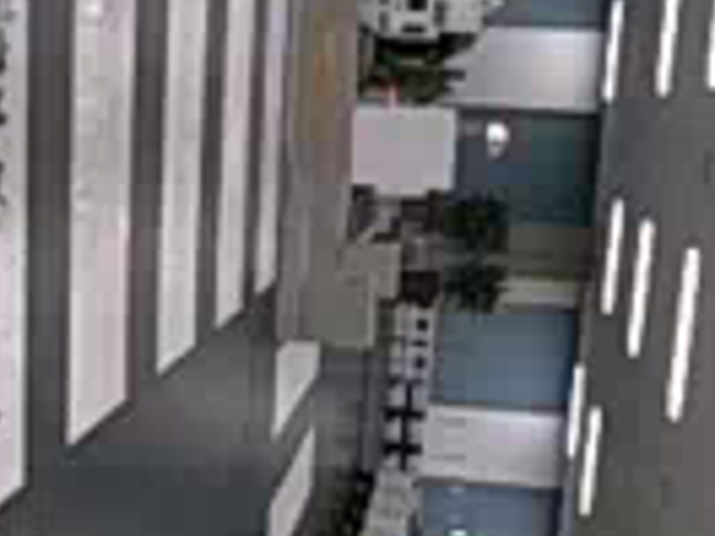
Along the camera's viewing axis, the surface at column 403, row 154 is 892.9cm out.
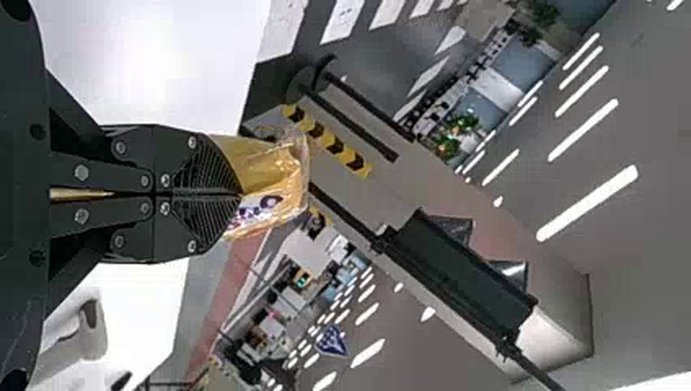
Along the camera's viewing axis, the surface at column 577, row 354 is 234.0cm out.
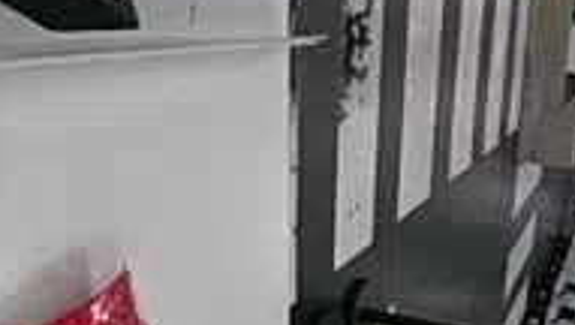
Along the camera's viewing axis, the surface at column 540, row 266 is 980.4cm out.
